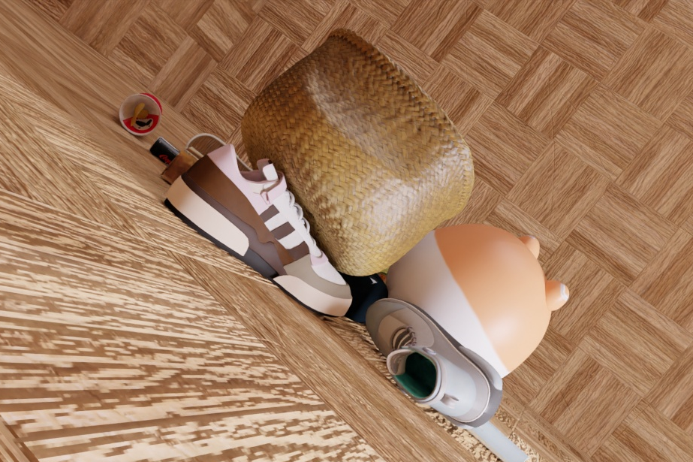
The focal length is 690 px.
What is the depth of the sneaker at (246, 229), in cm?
87.7
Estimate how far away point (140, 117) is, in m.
1.238
